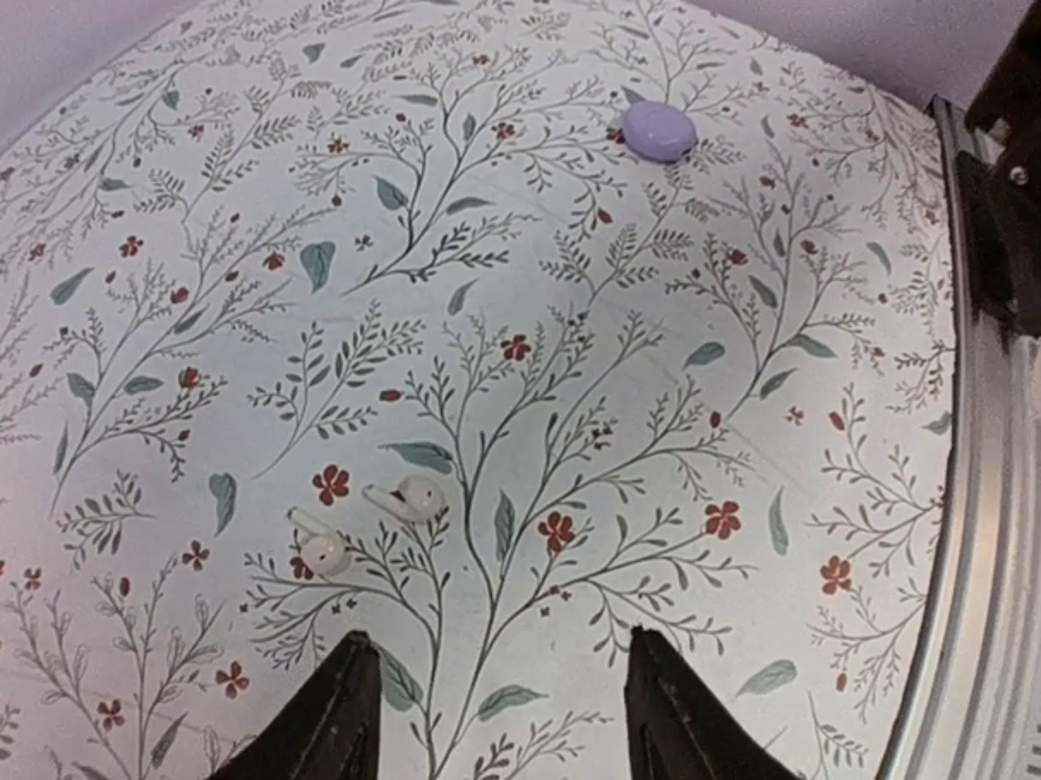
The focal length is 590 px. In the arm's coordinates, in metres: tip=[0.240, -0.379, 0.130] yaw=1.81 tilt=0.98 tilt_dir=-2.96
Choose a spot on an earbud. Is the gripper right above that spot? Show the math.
Earbud: at (326, 556)
Going straight down, the gripper lands at: (480, 664)
Error right in the picture ≈ -0.060 m
Error up in the picture ≈ 0.039 m
Picture right, in the arm's axes = (cos(yaw), sin(yaw)) = (cos(1.81), sin(1.81)) = (-0.237, 0.972)
Picture up, in the arm's axes = (-sin(yaw), cos(yaw)) = (-0.972, -0.237)
Move = error right × picture right + error up × picture up = -0.060 × (-0.237, 0.972) + 0.039 × (-0.972, -0.237) = (-0.024, -0.068) m
Target = tip + move = (0.240, -0.379) + (-0.024, -0.068) = (0.216, -0.447) m
Length of the move = √((-0.024)² + (-0.068)²) = 0.072 m
Lined up (within 0.02 m)? 0.072 ≥ 0.02, so no
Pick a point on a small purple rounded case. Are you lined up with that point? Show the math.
Small purple rounded case: at (657, 129)
Going straight down, the gripper lands at: (480, 664)
Error right in the picture ≈ 0.105 m
Error up in the picture ≈ 0.292 m
Picture right, in the arm's axes = (cos(yaw), sin(yaw)) = (cos(1.81), sin(1.81)) = (-0.237, 0.972)
Picture up, in the arm's axes = (-sin(yaw), cos(yaw)) = (-0.972, -0.237)
Move = error right × picture right + error up × picture up = 0.105 × (-0.237, 0.972) + 0.292 × (-0.972, -0.237) = (-0.309, 0.033) m
Target = tip + move = (0.240, -0.379) + (-0.309, 0.033) = (-0.069, -0.346) m
Length of the move = √((-0.309)² + 0.033²) = 0.311 m
Lined up (within 0.02 m)? 0.311 ≥ 0.02, so no
